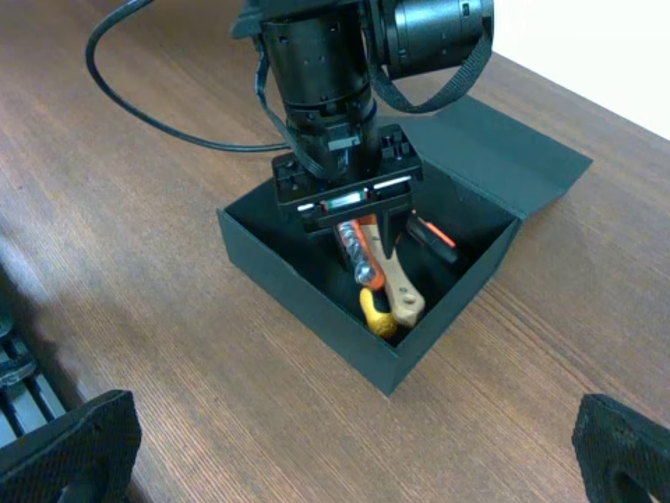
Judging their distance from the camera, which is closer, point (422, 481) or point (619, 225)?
point (422, 481)

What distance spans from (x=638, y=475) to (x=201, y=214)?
47.4cm

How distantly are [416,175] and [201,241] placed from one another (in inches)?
10.18

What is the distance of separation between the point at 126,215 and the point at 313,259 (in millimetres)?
209

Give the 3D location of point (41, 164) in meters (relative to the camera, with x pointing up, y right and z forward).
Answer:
(0.102, -0.342, 0.539)

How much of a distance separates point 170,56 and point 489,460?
674 millimetres

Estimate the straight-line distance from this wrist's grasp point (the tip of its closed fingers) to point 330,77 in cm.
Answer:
21.0

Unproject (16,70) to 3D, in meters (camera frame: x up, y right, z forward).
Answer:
(0.254, -0.447, 0.651)

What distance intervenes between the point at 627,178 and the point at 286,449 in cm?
51.6

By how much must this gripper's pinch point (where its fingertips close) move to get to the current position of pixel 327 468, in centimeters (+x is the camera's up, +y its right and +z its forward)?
(-13.1, -1.0, 25.0)

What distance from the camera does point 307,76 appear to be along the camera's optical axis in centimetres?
25.6

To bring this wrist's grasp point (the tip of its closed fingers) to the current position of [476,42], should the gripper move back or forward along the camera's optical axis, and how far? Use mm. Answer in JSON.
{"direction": "forward", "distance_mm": 152}

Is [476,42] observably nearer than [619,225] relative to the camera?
Yes

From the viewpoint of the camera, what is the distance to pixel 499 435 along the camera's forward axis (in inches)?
14.23

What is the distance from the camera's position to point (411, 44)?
24.4 centimetres

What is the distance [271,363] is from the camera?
395 mm

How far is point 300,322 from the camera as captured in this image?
0.42 m

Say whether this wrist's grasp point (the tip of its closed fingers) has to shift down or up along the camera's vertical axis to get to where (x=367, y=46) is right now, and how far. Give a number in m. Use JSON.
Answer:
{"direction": "up", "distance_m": 0.154}

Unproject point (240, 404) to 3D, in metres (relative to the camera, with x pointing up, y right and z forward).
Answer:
(-0.125, -0.077, 0.374)

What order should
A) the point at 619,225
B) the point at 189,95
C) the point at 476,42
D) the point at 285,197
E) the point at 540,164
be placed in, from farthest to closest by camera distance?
the point at 189,95 > the point at 540,164 > the point at 619,225 > the point at 285,197 > the point at 476,42

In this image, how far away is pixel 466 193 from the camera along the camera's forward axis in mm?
422

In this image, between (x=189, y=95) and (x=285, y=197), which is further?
(x=189, y=95)

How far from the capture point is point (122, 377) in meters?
0.39

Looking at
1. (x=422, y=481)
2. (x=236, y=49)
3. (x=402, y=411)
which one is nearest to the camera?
(x=422, y=481)

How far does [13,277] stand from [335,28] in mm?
395

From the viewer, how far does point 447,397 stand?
0.38 meters

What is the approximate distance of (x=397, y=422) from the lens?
14.44 inches
